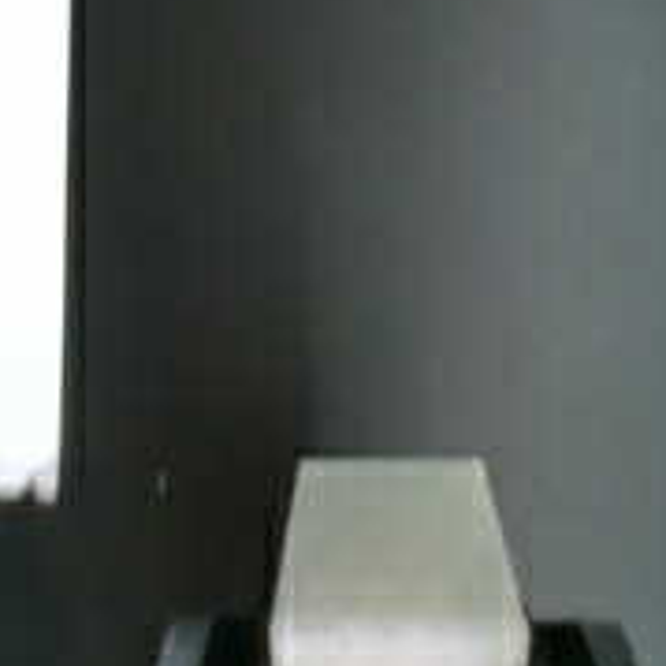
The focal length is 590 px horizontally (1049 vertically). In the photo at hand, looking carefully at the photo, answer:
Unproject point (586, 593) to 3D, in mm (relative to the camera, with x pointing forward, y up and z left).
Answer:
(150, -38, -66)

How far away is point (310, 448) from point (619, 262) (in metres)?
0.082

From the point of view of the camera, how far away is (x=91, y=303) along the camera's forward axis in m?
0.131

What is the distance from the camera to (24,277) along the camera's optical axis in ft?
0.422

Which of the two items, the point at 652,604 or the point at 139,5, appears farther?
the point at 652,604

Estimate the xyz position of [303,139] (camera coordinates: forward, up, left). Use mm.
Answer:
(134, 25, 7)

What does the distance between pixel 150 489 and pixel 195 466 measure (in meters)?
0.010

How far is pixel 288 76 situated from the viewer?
13.3 cm

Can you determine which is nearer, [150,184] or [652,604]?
[150,184]

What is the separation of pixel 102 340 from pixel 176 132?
0.100 feet

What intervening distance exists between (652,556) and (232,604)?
0.109 m

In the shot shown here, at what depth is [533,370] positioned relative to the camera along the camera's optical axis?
0.145 meters

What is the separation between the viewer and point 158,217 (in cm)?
13.2

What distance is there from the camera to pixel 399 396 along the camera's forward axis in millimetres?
141

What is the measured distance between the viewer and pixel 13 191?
0.127 metres

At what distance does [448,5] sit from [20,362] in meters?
0.105

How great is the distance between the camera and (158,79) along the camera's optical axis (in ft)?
0.426

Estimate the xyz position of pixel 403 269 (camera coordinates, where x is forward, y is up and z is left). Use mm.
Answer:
(139, 8, -17)

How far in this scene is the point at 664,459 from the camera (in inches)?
5.92
